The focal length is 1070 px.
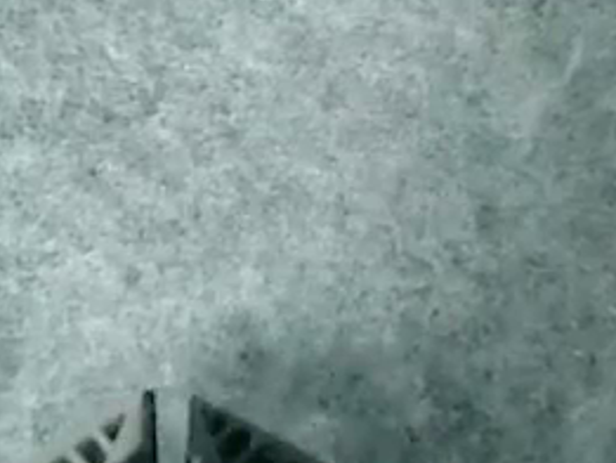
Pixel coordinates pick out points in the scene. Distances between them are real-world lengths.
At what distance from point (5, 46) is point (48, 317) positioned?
1.39 inches

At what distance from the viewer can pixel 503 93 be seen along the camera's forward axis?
14.4 cm

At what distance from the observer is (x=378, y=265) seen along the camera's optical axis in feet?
0.46

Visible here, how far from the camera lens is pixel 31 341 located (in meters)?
0.13

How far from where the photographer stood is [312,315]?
138 millimetres

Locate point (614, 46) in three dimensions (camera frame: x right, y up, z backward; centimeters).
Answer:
(4.1, 2.5, -14.6)

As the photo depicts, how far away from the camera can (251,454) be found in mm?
107

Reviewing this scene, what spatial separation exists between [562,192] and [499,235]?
10 millimetres

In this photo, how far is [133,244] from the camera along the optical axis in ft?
0.45

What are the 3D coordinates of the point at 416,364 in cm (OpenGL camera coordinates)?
(1.4, -1.7, -13.9)

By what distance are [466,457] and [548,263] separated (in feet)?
0.09

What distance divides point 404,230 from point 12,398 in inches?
2.14

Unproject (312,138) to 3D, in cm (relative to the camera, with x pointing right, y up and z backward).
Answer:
(0.1, 1.2, -14.0)

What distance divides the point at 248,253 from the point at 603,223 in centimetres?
4.7

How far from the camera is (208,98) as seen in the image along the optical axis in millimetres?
138

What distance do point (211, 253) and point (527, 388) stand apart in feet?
0.14

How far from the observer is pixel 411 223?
0.14m

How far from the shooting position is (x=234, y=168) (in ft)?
0.45
